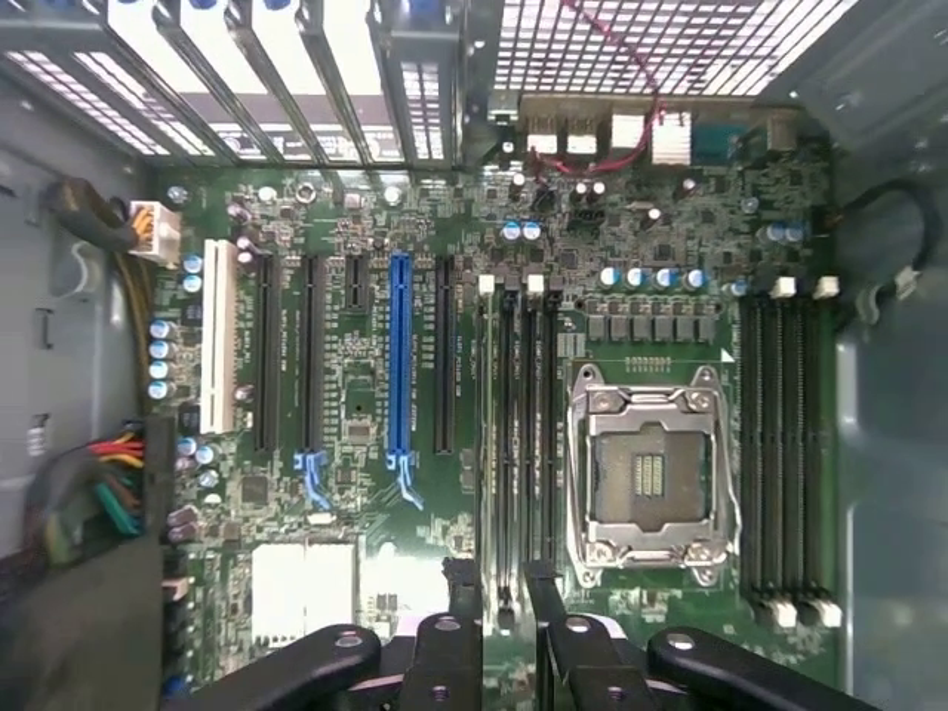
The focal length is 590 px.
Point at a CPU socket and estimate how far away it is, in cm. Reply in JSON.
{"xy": [649, 488], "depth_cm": 27.1}
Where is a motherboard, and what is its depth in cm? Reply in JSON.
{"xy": [508, 366], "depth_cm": 27.2}
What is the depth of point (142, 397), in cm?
26.8
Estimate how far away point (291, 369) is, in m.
0.270
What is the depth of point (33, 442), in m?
0.205
